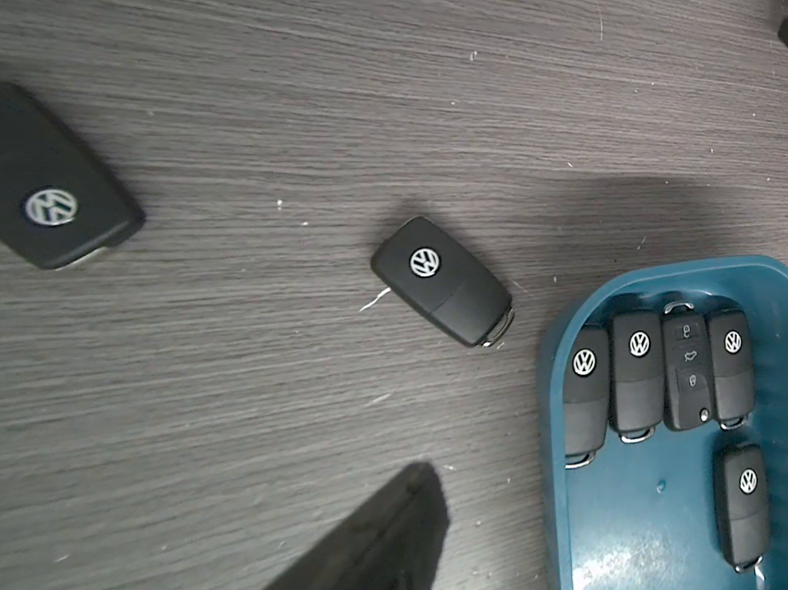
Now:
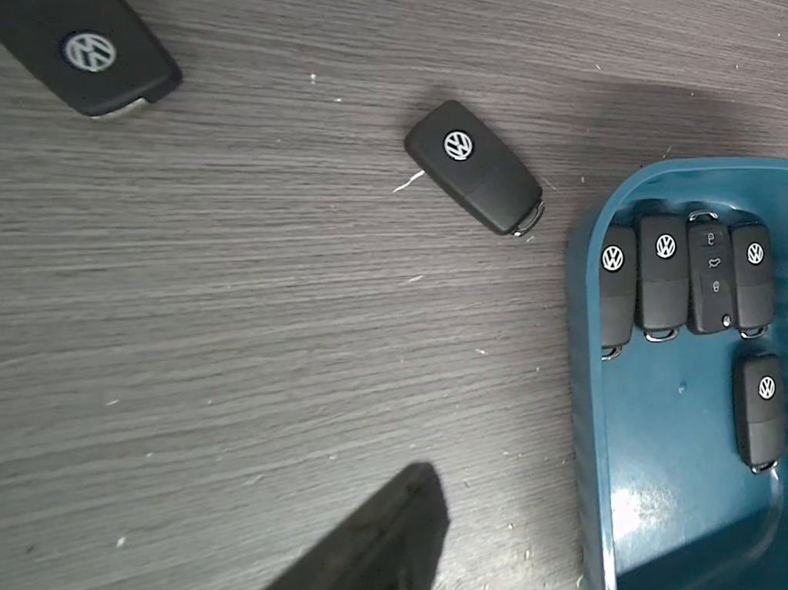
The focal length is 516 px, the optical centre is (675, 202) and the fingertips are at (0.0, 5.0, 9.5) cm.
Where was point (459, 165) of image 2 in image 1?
[425, 281]
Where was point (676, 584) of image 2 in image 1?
out of view
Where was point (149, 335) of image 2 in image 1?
[104, 483]
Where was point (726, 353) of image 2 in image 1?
[705, 447]
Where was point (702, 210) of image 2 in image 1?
[678, 300]
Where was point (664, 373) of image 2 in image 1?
[641, 474]
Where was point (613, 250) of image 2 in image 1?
[585, 354]
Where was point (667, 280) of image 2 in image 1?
[641, 378]
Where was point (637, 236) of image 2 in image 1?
[610, 337]
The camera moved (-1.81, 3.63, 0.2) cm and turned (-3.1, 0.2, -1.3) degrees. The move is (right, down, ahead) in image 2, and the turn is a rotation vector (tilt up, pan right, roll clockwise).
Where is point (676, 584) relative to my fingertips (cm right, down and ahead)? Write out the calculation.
In image 1: out of view, so can't triangulate
Estimated depth: about 29.8 cm
Right of the camera: about 0.1 cm
Down from the camera: about 20.7 cm
From the fingertips = (right, down, depth) - fingertips = (0.1, 20.7, 29.8) - (0.0, 5.0, 9.5) = (0.1, 15.7, 20.3) cm
Between the fingers? no
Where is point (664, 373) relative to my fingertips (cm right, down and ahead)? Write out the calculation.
In image 1: (641, 474)
Lens distortion: small, but non-square pixels can throw off triangulation
Estimated depth: about 30.6 cm
Right of the camera: about -0.6 cm
Down from the camera: about 9.5 cm
From the fingertips = (right, down, depth) - fingertips = (-0.6, 9.5, 30.6) - (0.0, 5.0, 9.5) = (-0.6, 4.5, 21.1) cm
Between the fingers? no
